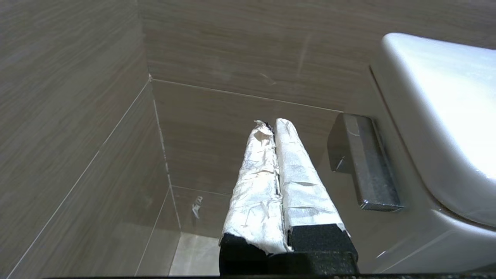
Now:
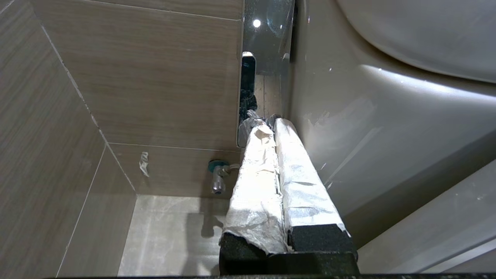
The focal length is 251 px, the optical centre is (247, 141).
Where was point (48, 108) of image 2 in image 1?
[143, 159]
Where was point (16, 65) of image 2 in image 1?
[134, 128]
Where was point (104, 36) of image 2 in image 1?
[195, 108]
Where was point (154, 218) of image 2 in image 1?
[194, 257]
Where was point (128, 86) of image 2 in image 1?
[202, 143]
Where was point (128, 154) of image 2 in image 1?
[185, 196]
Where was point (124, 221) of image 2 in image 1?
[169, 257]
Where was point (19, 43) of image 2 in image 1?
[138, 113]
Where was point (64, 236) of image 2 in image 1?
[133, 265]
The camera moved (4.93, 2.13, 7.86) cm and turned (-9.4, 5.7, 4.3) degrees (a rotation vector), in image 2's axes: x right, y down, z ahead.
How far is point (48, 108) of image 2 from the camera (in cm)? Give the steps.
In image 1: (143, 159)
Lens distortion: small
With the camera's turn undone = (143, 159) rotated by (9.4, -5.7, -4.3) degrees = (113, 127)
Parallax in x = 113 − 48 = 65 px
Pixels from centre = 113 − 247 = -134 px
Depth = (focal length × move right − pixels from centre × move ahead) / parallax = (251 × 4.93 − (-134) × 7.86) / 65 = (1237.43 − (-1053.24)) / 65 = 2290.67 / 65 = 35.2 cm
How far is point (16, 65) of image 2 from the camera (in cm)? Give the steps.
In image 1: (134, 128)
Lens distortion: small
With the camera's turn undone = (134, 128) rotated by (9.4, -5.7, -4.3) degrees = (97, 94)
Parallax in x = 97 − 16 = 81 px
Pixels from centre = 97 − 247 = -150 px
Depth = (focal length × move right − pixels from centre × move ahead) / parallax = (251 × 4.93 − (-150) × 7.86) / 81 = (1237.43 − (-1179)) / 81 = 2416.43 / 81 = 29.8 cm
